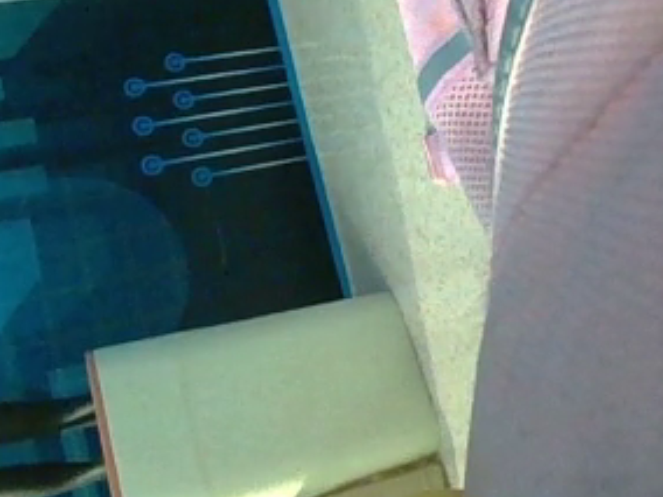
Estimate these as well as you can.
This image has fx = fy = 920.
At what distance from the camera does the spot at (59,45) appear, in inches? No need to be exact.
33 in
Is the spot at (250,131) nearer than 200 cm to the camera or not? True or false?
true
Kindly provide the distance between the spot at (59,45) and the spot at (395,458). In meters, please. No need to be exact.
0.48 m
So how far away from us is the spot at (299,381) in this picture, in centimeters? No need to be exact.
61 cm
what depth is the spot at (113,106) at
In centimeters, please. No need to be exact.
84 cm
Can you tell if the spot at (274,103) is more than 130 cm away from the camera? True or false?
false
